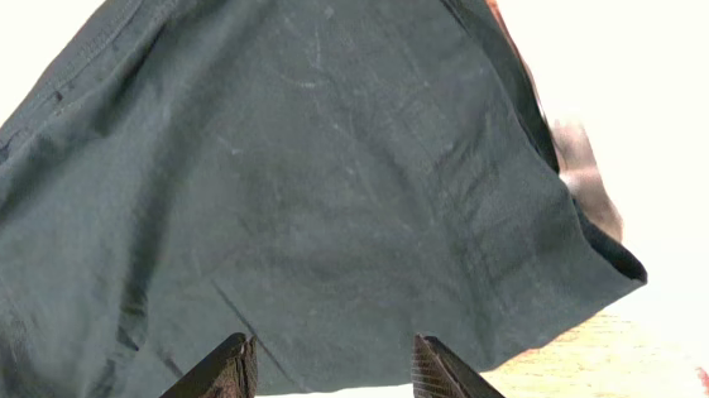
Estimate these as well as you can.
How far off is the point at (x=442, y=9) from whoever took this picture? 0.207 meters
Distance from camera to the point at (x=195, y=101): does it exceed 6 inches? yes
